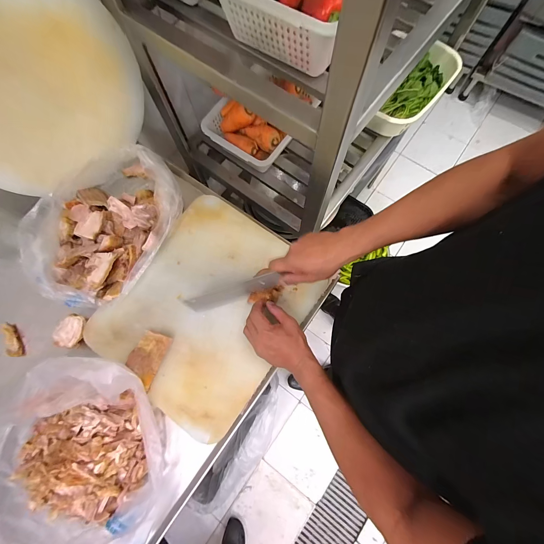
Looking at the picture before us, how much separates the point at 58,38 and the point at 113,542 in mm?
790

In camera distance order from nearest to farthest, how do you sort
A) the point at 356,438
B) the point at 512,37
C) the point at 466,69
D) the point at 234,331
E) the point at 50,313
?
the point at 356,438 → the point at 234,331 → the point at 50,313 → the point at 512,37 → the point at 466,69

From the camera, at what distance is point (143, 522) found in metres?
0.392

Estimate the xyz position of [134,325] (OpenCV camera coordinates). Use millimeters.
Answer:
(-269, 104, 513)

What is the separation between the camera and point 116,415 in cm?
46.2

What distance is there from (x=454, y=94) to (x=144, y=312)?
2.223 metres

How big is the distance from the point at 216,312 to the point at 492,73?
2.055m

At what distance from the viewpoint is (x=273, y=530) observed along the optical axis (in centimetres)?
112.9

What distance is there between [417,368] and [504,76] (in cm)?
204.9

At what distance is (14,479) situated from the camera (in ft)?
1.364

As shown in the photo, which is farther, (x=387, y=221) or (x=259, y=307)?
(x=259, y=307)

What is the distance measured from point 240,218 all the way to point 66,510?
575 millimetres

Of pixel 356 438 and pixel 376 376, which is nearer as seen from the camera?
pixel 376 376

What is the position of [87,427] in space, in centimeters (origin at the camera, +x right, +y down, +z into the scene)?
(-30.2, 25.6, 43.0)

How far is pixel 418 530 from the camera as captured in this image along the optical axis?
0.856ft

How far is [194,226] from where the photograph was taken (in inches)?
22.66

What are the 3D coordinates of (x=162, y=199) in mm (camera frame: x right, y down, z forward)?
(-227, -150, 544)

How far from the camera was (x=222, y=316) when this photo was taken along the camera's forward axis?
52.2cm

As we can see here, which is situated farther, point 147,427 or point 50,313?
point 50,313

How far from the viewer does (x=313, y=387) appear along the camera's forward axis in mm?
415

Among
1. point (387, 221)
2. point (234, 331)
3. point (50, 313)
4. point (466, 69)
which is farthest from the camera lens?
point (466, 69)

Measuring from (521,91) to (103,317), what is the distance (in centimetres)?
228.1

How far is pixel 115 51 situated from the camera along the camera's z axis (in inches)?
19.55
